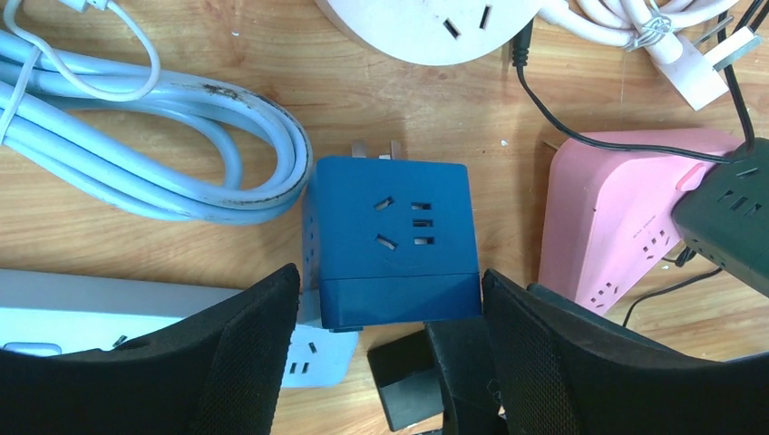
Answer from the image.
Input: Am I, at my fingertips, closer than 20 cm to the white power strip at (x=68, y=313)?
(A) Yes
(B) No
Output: (A)
